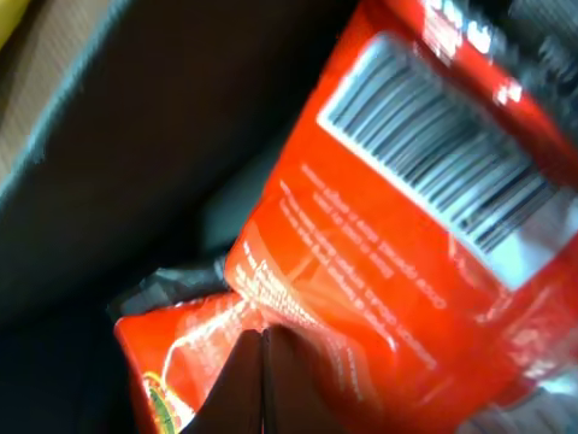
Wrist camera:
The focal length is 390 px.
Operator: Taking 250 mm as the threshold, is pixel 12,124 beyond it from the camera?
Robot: nope
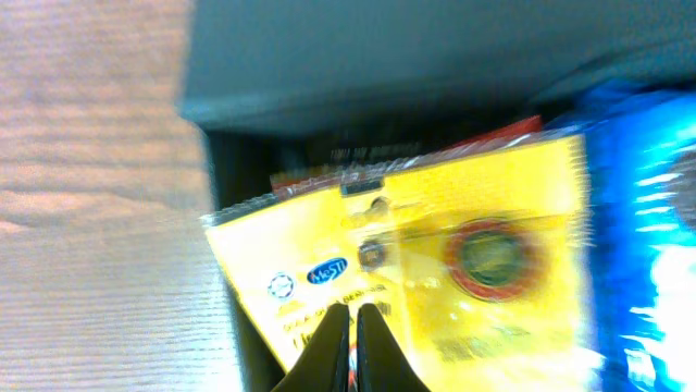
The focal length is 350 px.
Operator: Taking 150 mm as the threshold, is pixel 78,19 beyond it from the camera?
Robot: yep
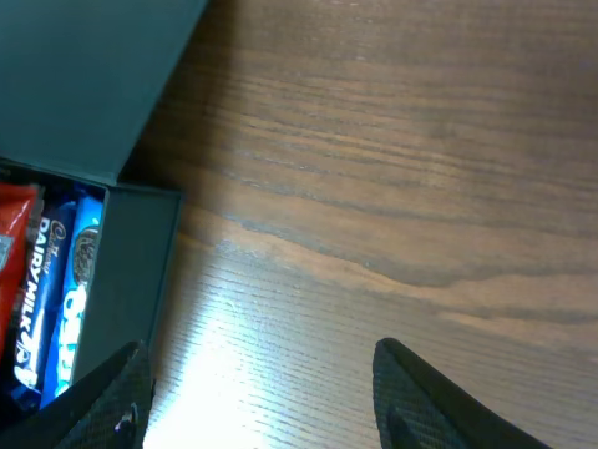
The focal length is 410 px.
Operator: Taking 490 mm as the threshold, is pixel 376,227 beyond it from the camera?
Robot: nope
